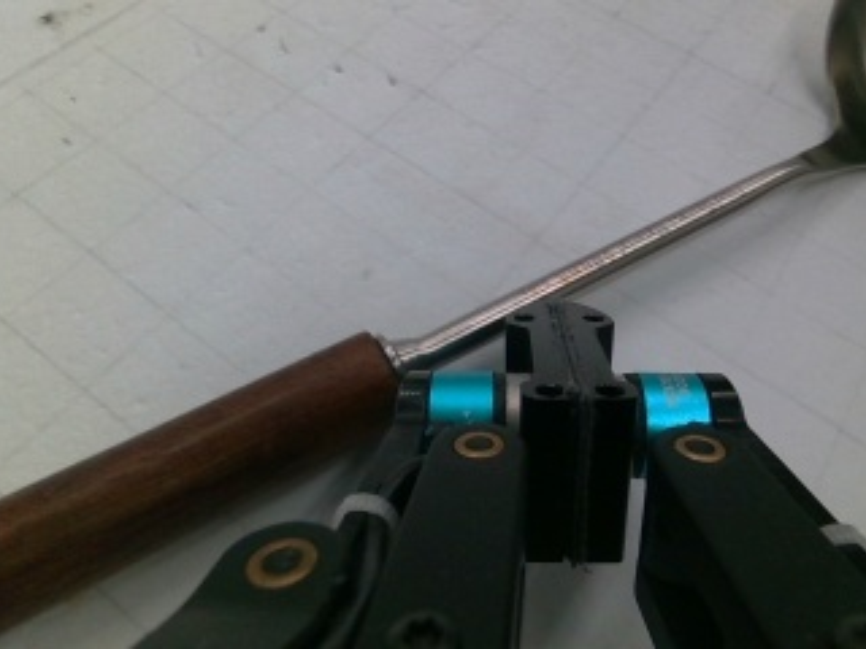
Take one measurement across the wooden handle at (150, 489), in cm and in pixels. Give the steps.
Real span ≈ 1.6 cm
Edges: (127, 443), (172, 533)
Span in the image = √((172 - 127)² + (533 - 443)²) = 101 px
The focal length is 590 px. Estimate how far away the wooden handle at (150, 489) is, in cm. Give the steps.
Depth = focal length · real span / span in the image = 590 · 1.6 / 101 = 9.3 cm
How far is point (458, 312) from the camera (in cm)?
11.9
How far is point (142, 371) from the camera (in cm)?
10.9
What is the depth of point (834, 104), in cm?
15.7
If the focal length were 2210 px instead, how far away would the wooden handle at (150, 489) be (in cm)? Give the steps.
Depth = focal length · real span / span in the image = 2210 · 1.6 / 101 = 35.0 cm
